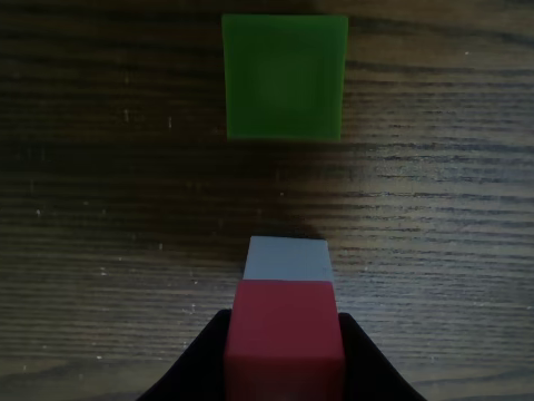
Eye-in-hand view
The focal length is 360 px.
Operator: Looking at this frame, how far are the fingertips from the green cube @ (285, 76)?
Robot: About 6.6 cm.
Operator: Along the approach axis only, how far from the fingertips to the grey cube @ (287, 258)?
Robot: I'd say 2.0 cm.
Operator: how far to strafe and how far to raise or lower to aim at the grey cube @ (287, 258)
Robot: 0.1 cm to the right and 1.0 cm up should do it.
